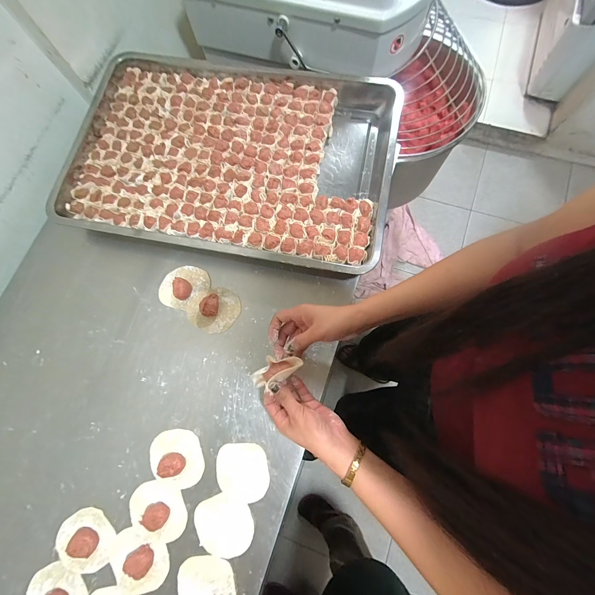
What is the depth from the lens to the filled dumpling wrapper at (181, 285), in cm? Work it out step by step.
Edges: (158, 288), (210, 288)
Real size across the view: about 9.0 cm
Size in the image = 210 - 158 = 52 px
Focal length: about 280 px
Depth = focal length * real size / size in the image = 280 * 9.0 / 52 = 48.5 cm
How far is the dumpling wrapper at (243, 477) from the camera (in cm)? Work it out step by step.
Edges: (247, 442), (247, 504)
Real size across the view: about 9.2 cm
Size in the image = 504 - 442 = 62 px
Depth = focal length * real size / size in the image = 280 * 9.2 / 62 = 41.5 cm
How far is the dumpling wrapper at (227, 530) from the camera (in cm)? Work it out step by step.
Edges: (223, 492), (224, 559)
Real size across the view: about 9.6 cm
Size in the image = sqrt((224 - 223)^2 + (559 - 492)^2) = 67 px
Depth = focal length * real size / size in the image = 280 * 9.6 / 67 = 40.1 cm
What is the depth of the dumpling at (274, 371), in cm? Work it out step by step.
Edges: (257, 388), (291, 356)
Real size across the view: about 6.5 cm
Size in the image = sqrt((291 - 257)^2 + (388 - 356)^2) = 47 px
Depth = focal length * real size / size in the image = 280 * 6.5 / 47 = 38.7 cm
